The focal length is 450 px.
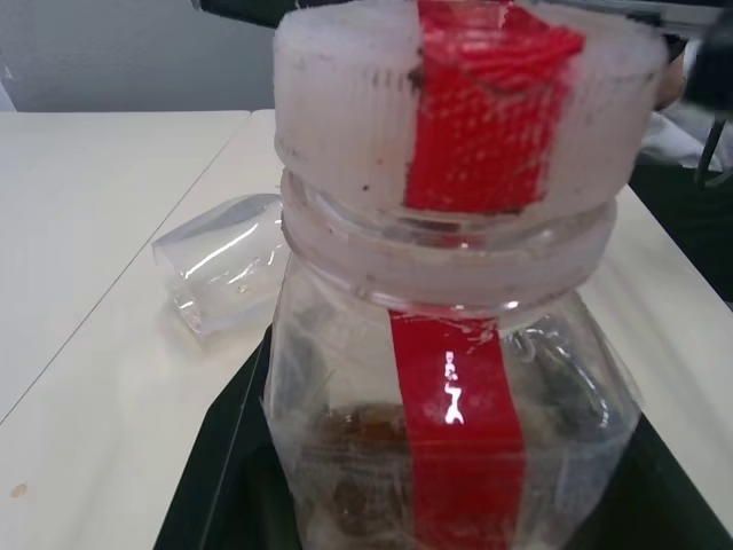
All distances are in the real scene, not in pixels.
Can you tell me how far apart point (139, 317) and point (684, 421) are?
0.309m

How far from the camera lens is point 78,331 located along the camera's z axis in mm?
273

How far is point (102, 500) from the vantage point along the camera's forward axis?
0.191 m

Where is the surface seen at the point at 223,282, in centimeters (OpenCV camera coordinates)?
(-7.9, 0.2, 25.3)

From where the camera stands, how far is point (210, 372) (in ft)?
0.806

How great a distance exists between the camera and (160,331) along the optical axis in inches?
10.67

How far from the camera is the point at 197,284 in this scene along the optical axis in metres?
0.247

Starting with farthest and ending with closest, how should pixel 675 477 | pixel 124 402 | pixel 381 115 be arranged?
pixel 124 402, pixel 381 115, pixel 675 477

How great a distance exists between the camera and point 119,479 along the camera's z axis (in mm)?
199

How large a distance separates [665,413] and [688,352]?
0.051 m

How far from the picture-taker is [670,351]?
0.830 feet

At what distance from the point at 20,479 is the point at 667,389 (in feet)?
1.041

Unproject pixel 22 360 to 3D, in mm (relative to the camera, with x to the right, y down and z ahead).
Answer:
(-197, 47, 256)

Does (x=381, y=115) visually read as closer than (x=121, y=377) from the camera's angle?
Yes

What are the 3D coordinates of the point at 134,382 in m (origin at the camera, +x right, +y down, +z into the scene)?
(-0.124, 0.056, 0.242)

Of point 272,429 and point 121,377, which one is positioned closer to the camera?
point 272,429

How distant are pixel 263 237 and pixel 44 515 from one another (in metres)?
0.163

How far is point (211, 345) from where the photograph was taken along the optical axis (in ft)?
0.855

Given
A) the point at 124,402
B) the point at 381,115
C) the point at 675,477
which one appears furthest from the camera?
the point at 124,402

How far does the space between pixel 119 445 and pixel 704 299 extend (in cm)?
35.1

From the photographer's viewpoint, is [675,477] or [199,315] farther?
[199,315]

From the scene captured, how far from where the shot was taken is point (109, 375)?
0.246 metres

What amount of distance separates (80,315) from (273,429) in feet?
0.904
